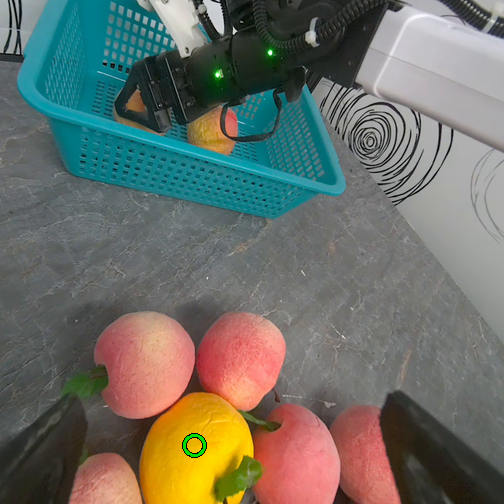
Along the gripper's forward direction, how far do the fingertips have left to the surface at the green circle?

60 millimetres.

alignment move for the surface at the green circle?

Left by 25 millimetres, down by 121 millimetres.

